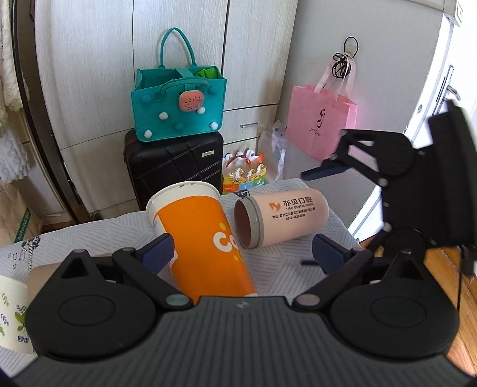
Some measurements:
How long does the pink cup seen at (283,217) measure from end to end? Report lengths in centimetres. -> ~12.4 cm.
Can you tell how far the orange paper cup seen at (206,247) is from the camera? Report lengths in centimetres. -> ~18.6 cm.
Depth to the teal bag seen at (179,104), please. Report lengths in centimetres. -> ~59.1 cm.
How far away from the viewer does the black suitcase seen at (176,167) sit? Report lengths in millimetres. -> ~718 mm.
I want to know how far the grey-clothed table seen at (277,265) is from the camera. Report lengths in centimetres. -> ~25.7 cm.
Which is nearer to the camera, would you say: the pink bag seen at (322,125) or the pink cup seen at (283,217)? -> The pink cup.
